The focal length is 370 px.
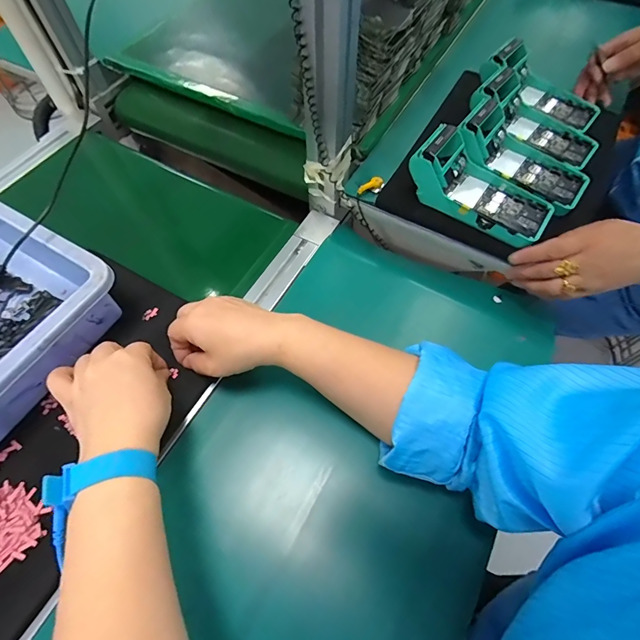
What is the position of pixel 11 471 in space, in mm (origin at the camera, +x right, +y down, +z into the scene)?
(-294, 144, 356)

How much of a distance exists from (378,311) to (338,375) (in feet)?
0.75

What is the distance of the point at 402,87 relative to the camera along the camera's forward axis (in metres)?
0.58

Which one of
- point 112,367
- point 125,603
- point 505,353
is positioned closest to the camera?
point 125,603

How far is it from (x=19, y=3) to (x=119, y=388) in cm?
54.1

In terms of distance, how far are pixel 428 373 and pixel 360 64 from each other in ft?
1.23

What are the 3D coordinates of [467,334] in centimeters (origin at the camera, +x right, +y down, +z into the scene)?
(19.2, 1.9, 48.8)

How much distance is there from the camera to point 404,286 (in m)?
0.50

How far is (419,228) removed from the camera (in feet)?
1.57

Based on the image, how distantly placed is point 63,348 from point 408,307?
0.41m

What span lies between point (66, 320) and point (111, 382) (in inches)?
3.71

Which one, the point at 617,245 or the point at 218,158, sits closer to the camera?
the point at 617,245

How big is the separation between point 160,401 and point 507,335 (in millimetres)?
392

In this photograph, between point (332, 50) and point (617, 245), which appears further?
point (617, 245)

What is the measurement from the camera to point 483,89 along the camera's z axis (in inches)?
19.21

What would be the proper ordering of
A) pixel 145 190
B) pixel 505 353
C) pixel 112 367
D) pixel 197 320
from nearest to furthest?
pixel 112 367 → pixel 197 320 → pixel 505 353 → pixel 145 190

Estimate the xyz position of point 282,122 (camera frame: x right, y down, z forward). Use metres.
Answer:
(-0.057, -0.299, 0.564)

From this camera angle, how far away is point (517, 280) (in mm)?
442

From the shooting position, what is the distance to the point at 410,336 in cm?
53.6

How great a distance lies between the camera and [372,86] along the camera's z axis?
461 millimetres

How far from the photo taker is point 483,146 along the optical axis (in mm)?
461

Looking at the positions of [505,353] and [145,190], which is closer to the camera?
[505,353]

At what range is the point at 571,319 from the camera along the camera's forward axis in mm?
658
